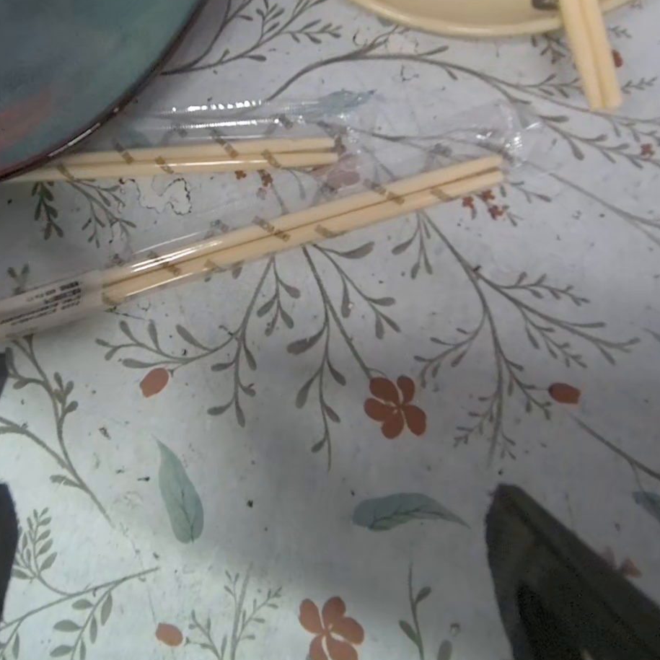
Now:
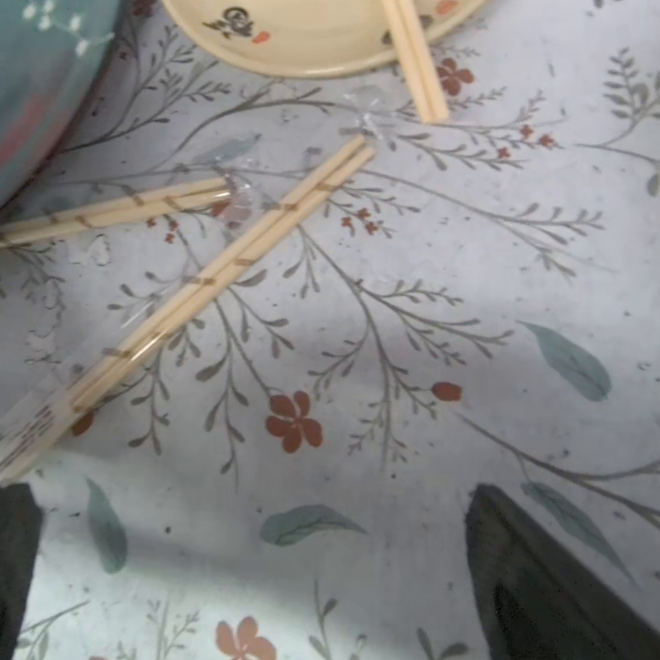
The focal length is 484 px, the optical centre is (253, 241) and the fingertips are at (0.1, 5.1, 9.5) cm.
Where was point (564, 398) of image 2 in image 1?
out of view
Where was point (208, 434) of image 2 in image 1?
[299, 410]
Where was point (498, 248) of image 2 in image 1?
[631, 251]
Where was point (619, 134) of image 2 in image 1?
out of view
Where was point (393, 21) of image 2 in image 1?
out of view
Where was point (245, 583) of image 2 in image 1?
[333, 564]
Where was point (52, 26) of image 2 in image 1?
out of view
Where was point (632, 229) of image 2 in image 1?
out of view
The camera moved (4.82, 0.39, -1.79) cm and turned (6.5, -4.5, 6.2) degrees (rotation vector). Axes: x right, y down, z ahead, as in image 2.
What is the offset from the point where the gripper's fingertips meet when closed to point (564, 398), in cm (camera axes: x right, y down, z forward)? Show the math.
Match in image 1: out of view, so can't triangulate
Estimated depth ≈ 13.9 cm
Right of the camera ≈ 8.9 cm
Down from the camera ≈ 4.2 cm
Offset = (right, down, depth) − fingertips = (8.9, 4.2, 13.9) − (0.1, 5.1, 9.5) = (8.8, -0.9, 4.4) cm
Between the fingers? no
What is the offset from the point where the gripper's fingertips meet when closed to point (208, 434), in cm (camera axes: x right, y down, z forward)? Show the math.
Match in image 1: (299, 410)
Lens distortion: small
With the camera's turn undone = (299, 410) rotated by (-6.5, 4.5, -6.2) degrees = (363, 468)
Parallax in x = 363 − 208 = 155 px
Pixels from centre = 363 − 253 = 110 px
Depth = (focal length × move right − pixels from centre × move ahead) / parallax = (484 × 4.82 − 110 × (-1.79)) / 155 = (2332.88 − (-196.9)) / 155 = 2529.78 / 155 = 16.3 cm
Right of the camera ≈ -1.5 cm
Down from the camera ≈ 6.1 cm
Offset = (right, down, depth) − fingertips = (-1.5, 6.1, 16.3) − (0.1, 5.1, 9.5) = (-1.6, 1.0, 6.8) cm
Between the fingers? no
